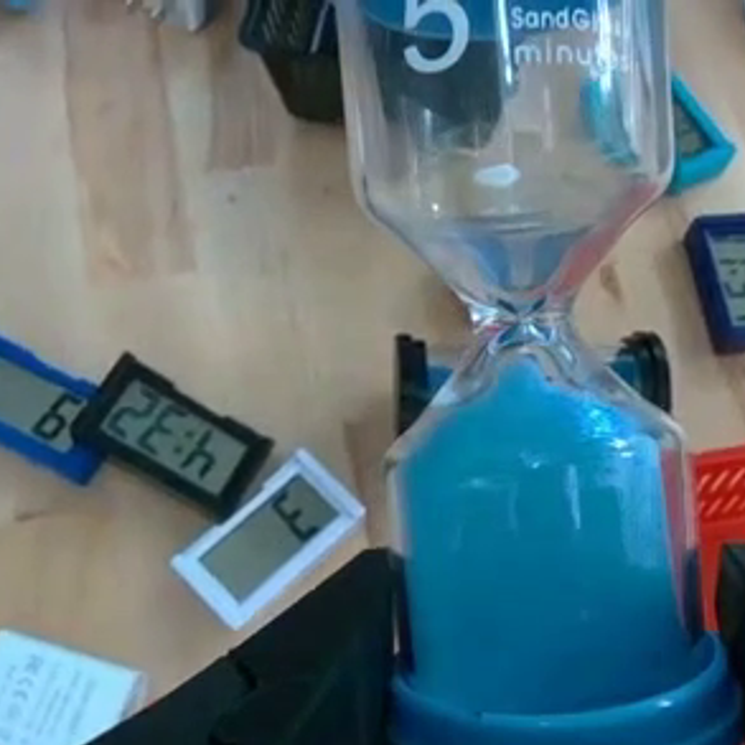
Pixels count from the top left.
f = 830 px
**How does the black basket at 298,39 compare with the hourglass in distance from the camera? Answer farther or closer.**
Farther.

**Left or right: which way does the black clock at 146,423 travel to reach the black basket at 298,39 in this shot?**
Right.

**Direction check: does moving the black basket at 298,39 to the hourglass mean going left or right in the image?**
Right.

**Judging by depth from the camera, is the hourglass farther or closer than the black clock?**
Closer.

**If the robot picked up the black clock, which way would it have to carry it in the image to reach the black basket at 298,39, down or up?**
Up.

